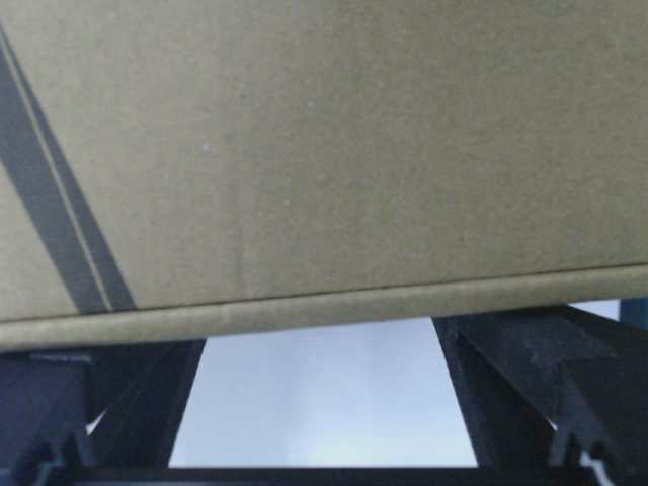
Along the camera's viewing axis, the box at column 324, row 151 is 8.5 centimeters out.
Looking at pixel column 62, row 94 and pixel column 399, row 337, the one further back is pixel column 399, row 337.
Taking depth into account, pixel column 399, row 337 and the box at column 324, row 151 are 18.9 centimeters apart.
